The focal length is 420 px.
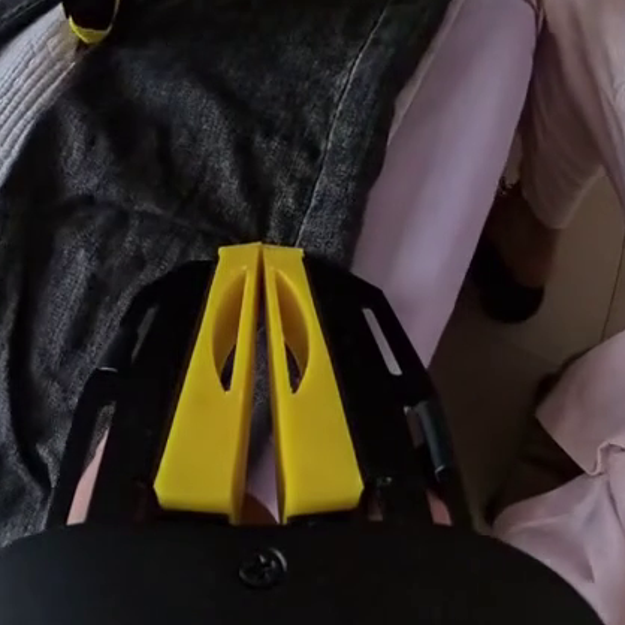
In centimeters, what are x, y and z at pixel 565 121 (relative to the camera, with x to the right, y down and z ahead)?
(24.3, -16.7, 33.1)

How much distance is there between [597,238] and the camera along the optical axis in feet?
2.399

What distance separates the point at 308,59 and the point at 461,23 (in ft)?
0.326

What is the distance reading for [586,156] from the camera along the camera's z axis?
0.363 metres

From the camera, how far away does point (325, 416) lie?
0.080 metres

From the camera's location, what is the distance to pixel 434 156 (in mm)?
198

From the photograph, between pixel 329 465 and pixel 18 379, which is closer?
pixel 329 465

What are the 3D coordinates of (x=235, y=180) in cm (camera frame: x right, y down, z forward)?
(-3.6, -6.2, 19.0)

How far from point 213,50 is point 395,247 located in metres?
0.149

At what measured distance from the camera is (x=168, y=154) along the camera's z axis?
0.195m

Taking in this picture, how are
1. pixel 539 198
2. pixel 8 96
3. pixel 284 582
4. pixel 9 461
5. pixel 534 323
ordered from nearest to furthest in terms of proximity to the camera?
pixel 284 582 → pixel 9 461 → pixel 8 96 → pixel 539 198 → pixel 534 323

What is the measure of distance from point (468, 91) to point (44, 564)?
0.252 metres

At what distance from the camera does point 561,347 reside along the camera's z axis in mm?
709

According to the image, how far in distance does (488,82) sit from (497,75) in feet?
0.034

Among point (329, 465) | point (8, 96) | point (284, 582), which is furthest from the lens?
point (8, 96)

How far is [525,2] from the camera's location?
21.5 centimetres

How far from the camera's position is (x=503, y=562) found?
0.179 ft

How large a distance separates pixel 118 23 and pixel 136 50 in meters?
0.029

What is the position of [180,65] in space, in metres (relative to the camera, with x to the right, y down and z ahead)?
(-0.073, -0.137, 0.200)

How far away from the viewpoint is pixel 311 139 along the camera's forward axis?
0.190 m

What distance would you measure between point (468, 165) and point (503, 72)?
0.072 metres

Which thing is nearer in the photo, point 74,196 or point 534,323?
point 74,196
